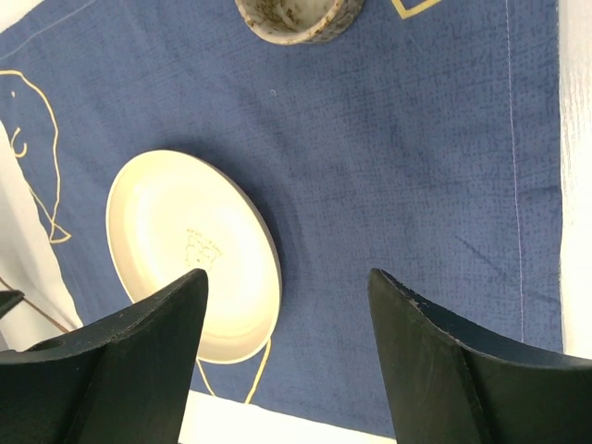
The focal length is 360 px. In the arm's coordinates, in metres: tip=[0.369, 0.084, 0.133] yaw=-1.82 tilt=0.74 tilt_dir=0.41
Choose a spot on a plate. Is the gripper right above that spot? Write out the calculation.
Plate: pixel (179, 217)
Where the gripper would land: (371, 210)
Error right in the image ≈ -0.177 m
Error up in the image ≈ -0.032 m
Image right, in the arm's axes = (cos(yaw), sin(yaw)) = (cos(-1.82), sin(-1.82)) = (-0.247, -0.969)
Image up, in the arm's axes = (-sin(yaw), cos(yaw)) = (0.969, -0.247)
Move = error right × image right + error up × image up = -0.177 × (-0.247, -0.969) + (-0.032) × (0.969, -0.247) = (0.013, 0.179) m
Goal = tip + move = (0.369, 0.084) + (0.013, 0.179) = (0.382, 0.263) m
Distance to move = √(0.013² + 0.179²) = 0.179 m
Lined up (within 0.02 m)? 0.179 ≥ 0.02, so no
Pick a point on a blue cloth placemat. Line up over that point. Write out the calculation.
Blue cloth placemat: pixel (393, 147)
Where the gripper would land: (371, 210)
Error right in the image ≈ 0.012 m
Error up in the image ≈ 0.042 m
Image right, in the arm's axes = (cos(yaw), sin(yaw)) = (cos(-1.82), sin(-1.82)) = (-0.247, -0.969)
Image up, in the arm's axes = (-sin(yaw), cos(yaw)) = (0.969, -0.247)
Move = error right × image right + error up × image up = 0.012 × (-0.247, -0.969) + 0.042 × (0.969, -0.247) = (0.038, -0.022) m
Goal = tip + move = (0.369, 0.084) + (0.038, -0.022) = (0.407, 0.062) m
Distance to move = √(0.038² + (-0.022)²) = 0.044 m
Lined up already (within 0.02 m)? 0.044 ≥ 0.02, so no
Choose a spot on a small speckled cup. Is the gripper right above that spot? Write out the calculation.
Small speckled cup: pixel (282, 22)
Where the gripper would land: (371, 210)
Error right in the image ≈ -0.061 m
Error up in the image ≈ 0.117 m
Image right, in the arm's axes = (cos(yaw), sin(yaw)) = (cos(-1.82), sin(-1.82)) = (-0.247, -0.969)
Image up, in the arm's axes = (-sin(yaw), cos(yaw)) = (0.969, -0.247)
Move = error right × image right + error up × image up = -0.061 × (-0.247, -0.969) + 0.117 × (0.969, -0.247) = (0.128, 0.030) m
Goal = tip + move = (0.369, 0.084) + (0.128, 0.030) = (0.497, 0.114) m
Distance to move = √(0.128² + 0.030²) = 0.131 m
Lined up (within 0.02 m)? 0.131 ≥ 0.02, so no
